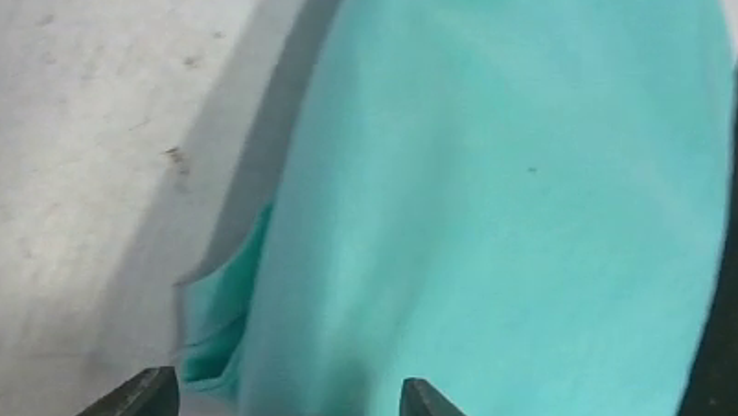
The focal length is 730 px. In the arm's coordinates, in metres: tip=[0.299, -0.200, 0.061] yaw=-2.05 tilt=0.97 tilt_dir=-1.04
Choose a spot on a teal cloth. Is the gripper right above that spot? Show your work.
Teal cloth: at (494, 221)
Where the gripper would land: (176, 356)
Offset right in the picture ≈ 0.084 m
Offset up in the picture ≈ 0.035 m
Picture right, in the arm's axes = (cos(yaw), sin(yaw)) = (cos(-2.05), sin(-2.05)) = (-0.461, -0.887)
Picture up, in the arm's axes = (-sin(yaw), cos(yaw)) = (0.887, -0.461)
Move = offset right × picture right + offset up × picture up = 0.084 × (-0.461, -0.887) + 0.035 × (0.887, -0.461) = (-0.008, -0.091) m
New position = tip + move = (0.299, -0.200) + (-0.008, -0.091) = (0.291, -0.291) m
Length of the move = √((-0.008)² + (-0.091)²) = 0.091 m
Lined up (within 0.02 m)? 0.091 ≥ 0.02, so no
